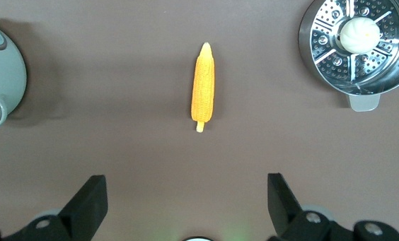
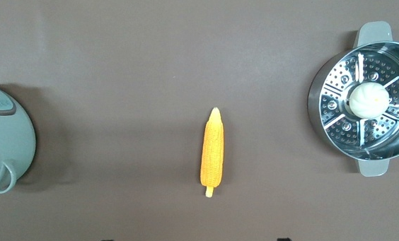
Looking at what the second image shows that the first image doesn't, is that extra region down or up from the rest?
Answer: Up.
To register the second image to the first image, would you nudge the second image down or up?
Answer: Up.
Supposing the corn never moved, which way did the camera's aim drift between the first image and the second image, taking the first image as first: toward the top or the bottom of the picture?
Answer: The top.
